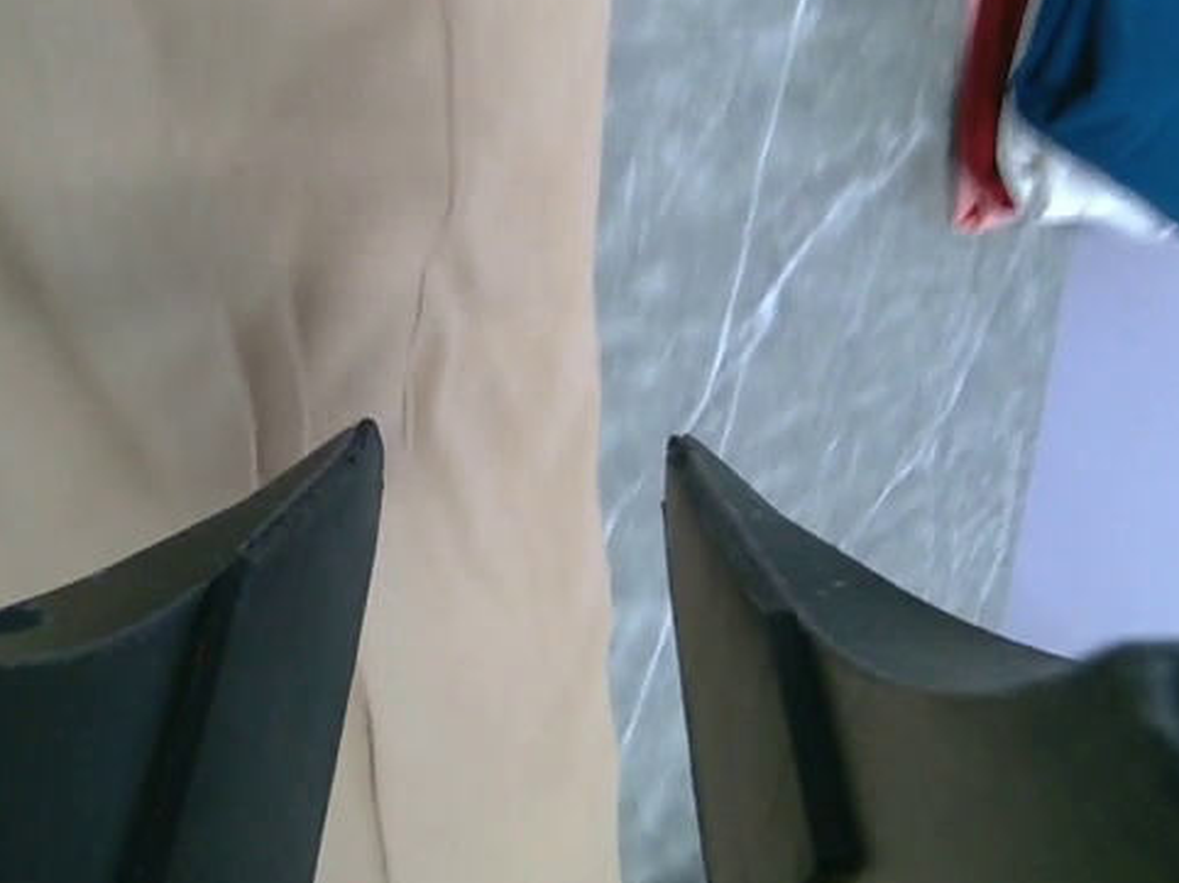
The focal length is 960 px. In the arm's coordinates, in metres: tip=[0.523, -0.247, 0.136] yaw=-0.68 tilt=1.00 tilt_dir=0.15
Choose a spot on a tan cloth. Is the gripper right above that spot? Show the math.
Tan cloth: pixel (196, 52)
Going straight down, the gripper lands at: (186, 338)
Gap right in the image ≈ 0.006 m
Gap up in the image ≈ 0.066 m
Image right, in the arm's axes = (cos(yaw), sin(yaw)) = (cos(-0.68), sin(-0.68)) = (0.778, -0.629)
Image up, in the arm's axes = (-sin(yaw), cos(yaw)) = (0.629, 0.778)
Move = gap right * image right + gap up * image up = 0.006 * (0.778, -0.629) + 0.066 * (0.629, 0.778) = (0.046, 0.048) m
New position = tip + move = (0.523, -0.247) + (0.046, 0.048) = (0.569, -0.199) m
Distance to move = sqrt(0.046^2 + 0.048^2) = 0.066 m
Lined up (within 0.02 m)? 0.066 >= 0.02, so no
